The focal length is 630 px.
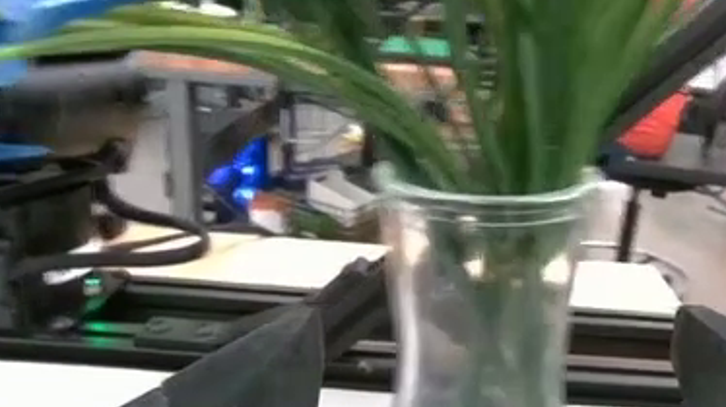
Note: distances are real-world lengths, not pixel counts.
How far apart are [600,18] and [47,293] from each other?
0.917ft

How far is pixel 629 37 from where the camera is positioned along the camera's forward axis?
0.11 m

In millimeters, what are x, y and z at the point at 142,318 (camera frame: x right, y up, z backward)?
(-108, -58, -326)

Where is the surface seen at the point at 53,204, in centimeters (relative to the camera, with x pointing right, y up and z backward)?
(-13.6, -0.1, -29.8)

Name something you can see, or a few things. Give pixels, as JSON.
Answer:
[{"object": "clear glass vase", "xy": [474, 301]}]

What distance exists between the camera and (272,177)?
7.200ft

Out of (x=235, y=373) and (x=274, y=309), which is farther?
(x=274, y=309)

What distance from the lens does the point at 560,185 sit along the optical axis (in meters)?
0.12

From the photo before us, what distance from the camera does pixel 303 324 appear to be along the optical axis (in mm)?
98

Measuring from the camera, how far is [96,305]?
1.060 ft

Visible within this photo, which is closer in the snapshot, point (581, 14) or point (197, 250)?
point (581, 14)

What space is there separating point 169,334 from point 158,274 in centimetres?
6.5

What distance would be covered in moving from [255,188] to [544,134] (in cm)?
202.4

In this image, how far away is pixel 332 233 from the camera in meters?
1.64

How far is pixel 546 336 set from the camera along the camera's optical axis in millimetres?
128

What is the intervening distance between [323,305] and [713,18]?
20.0 cm

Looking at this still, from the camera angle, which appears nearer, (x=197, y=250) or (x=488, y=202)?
(x=488, y=202)

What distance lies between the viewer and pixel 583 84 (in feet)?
0.38
